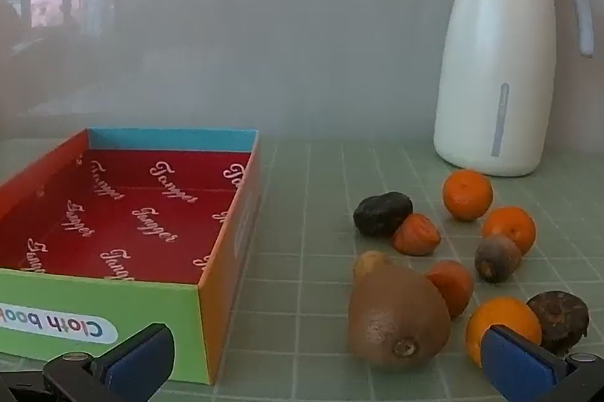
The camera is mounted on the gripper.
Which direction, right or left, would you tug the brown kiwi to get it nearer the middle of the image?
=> Left.
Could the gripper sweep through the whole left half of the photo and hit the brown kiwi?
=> No.
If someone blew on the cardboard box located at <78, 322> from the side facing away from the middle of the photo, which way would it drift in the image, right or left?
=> Right.
